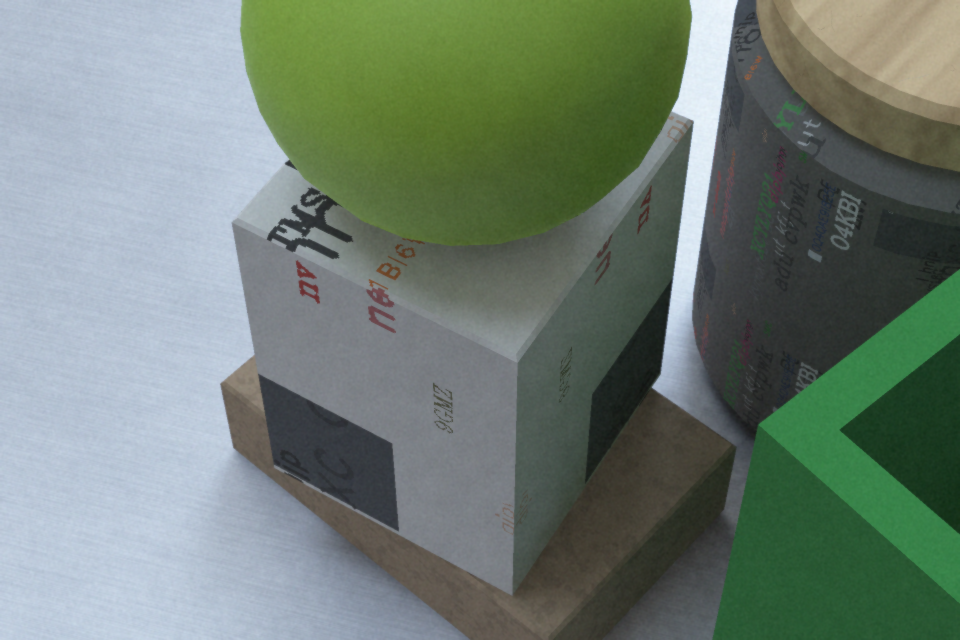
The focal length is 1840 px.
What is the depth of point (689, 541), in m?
0.385
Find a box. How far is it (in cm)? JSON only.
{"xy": [460, 357], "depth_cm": 29.7}
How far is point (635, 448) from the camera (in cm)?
37.1
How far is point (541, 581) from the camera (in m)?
0.353
